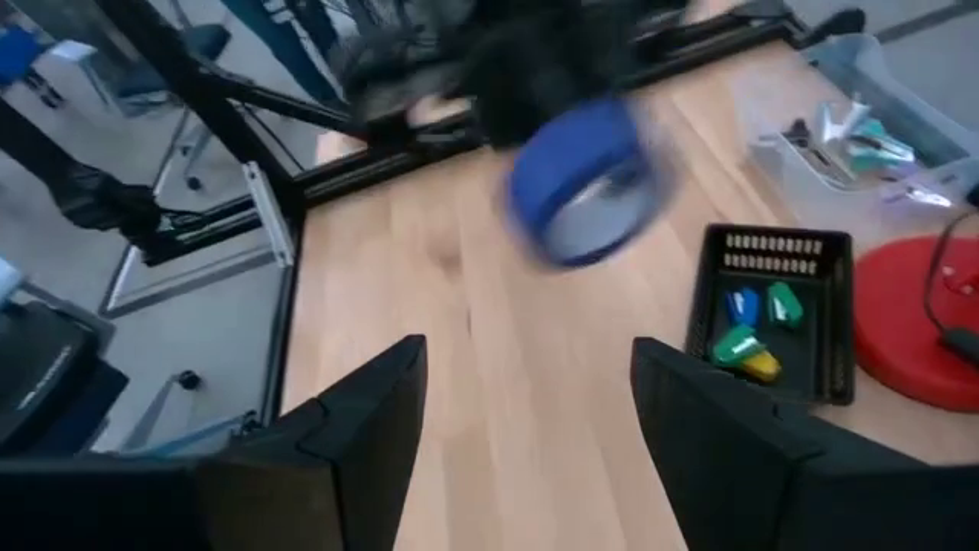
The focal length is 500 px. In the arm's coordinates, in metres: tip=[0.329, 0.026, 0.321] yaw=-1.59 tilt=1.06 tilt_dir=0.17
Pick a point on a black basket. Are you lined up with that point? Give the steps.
Black basket: pixel (753, 254)
Where the gripper would land if it went straight down: below the image
Offset right in the image ≈ 0.139 m
Offset up in the image ≈ 0.245 m
Image right, in the arm's axes = (cos(yaw), sin(yaw)) = (cos(-1.59), sin(-1.59)) = (-0.019, -1.000)
Image up, in the arm's axes = (-sin(yaw), cos(yaw)) = (1.000, -0.019)
Move = offset right × image right + offset up × image up = 0.139 × (-0.019, -1.000) + 0.245 × (1.000, -0.019) = (0.242, -0.144) m
Goal = tip + move = (0.329, 0.026) + (0.242, -0.144) = (0.571, -0.118) m
Distance to move = √(0.242² + (-0.144)²) = 0.282 m
Lined up (within 0.02 m)? 0.282 ≥ 0.02, so no
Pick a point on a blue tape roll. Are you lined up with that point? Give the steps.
Blue tape roll: pixel (583, 185)
Where the gripper would land if it went straight down: below the image
Offset right in the image ≈ 0.016 m
Offset up in the image ≈ 0.077 m
Image right, in the arm's axes = (cos(yaw), sin(yaw)) = (cos(-1.59), sin(-1.59)) = (-0.019, -1.000)
Image up, in the arm's axes = (-sin(yaw), cos(yaw)) = (1.000, -0.019)
Move = offset right × image right + offset up × image up = 0.016 × (-0.019, -1.000) + 0.077 × (1.000, -0.019) = (0.077, -0.017) m
Goal = tip + move = (0.329, 0.026) + (0.077, -0.017) = (0.406, 0.009) m
Distance to move = √(0.077² + (-0.017)²) = 0.079 m
Lined up (within 0.02 m)? 0.079 ≥ 0.02, so no
